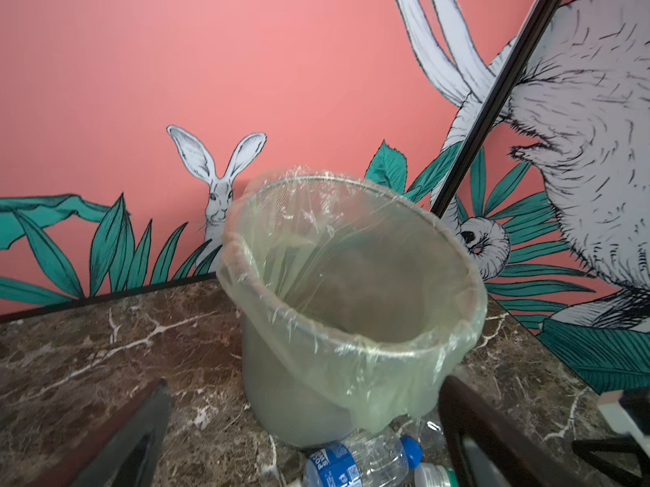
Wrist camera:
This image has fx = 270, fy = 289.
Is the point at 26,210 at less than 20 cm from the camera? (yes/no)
No
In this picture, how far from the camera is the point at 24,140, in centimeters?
That's 32.3 cm.
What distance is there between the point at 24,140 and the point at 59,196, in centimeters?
Estimated: 8.1 cm.
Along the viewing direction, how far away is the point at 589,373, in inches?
26.3 in, roughly.
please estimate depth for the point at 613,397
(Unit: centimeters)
The depth is 31.9 cm.
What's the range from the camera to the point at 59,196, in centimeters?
Its depth is about 37.6 cm.
